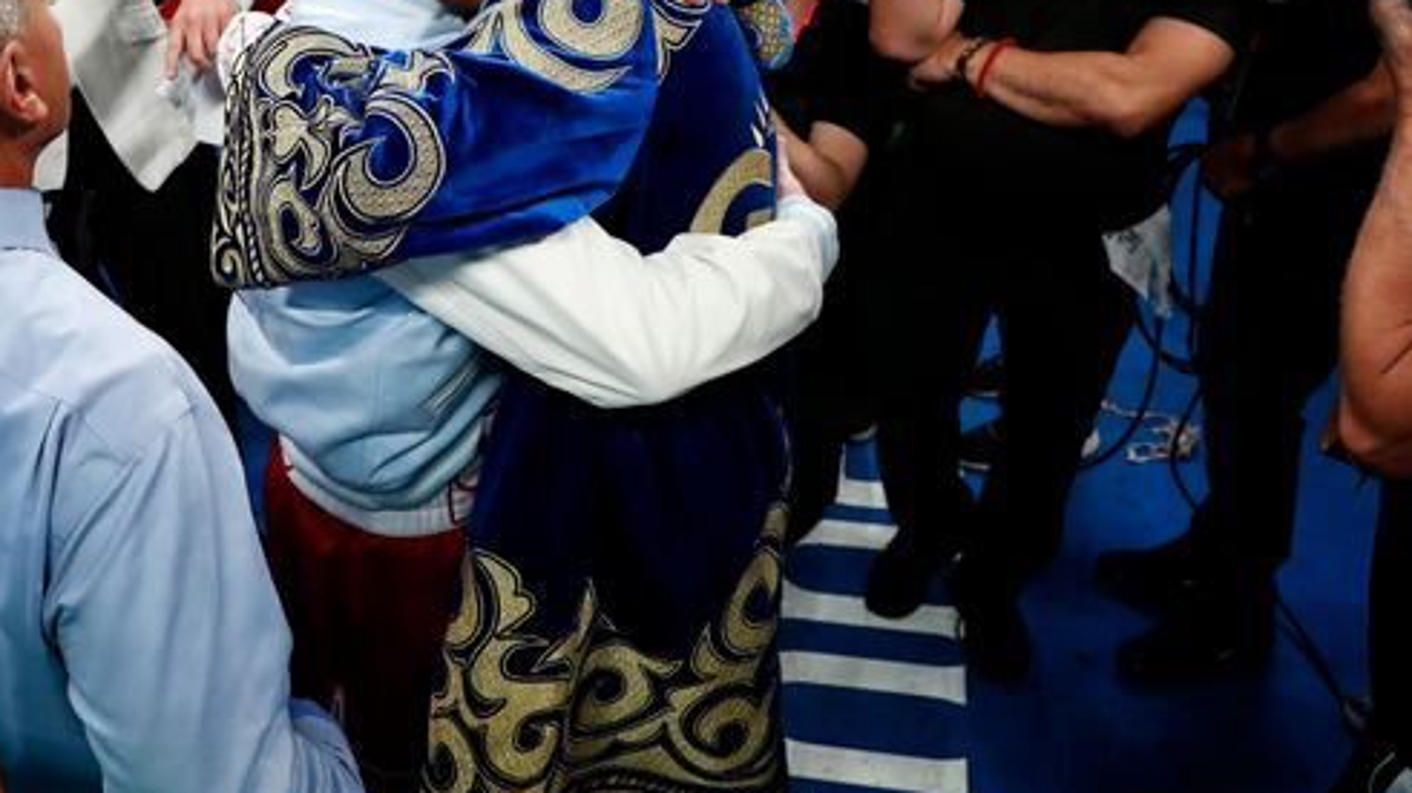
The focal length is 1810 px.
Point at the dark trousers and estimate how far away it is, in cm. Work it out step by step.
Location: (1269, 351)
Endpoints: (1229, 587), (1309, 168)
Size in pixels = sqrt((1309 - 1229)^2 + (587 - 168)^2) = 427 px
Physical size: about 59.4 cm
Distance = focal length * physical size / size in pixels = 1810 * 59.4 / 427 = 251.8 cm
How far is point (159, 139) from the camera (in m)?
2.96
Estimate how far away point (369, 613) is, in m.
1.87
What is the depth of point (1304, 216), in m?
2.44
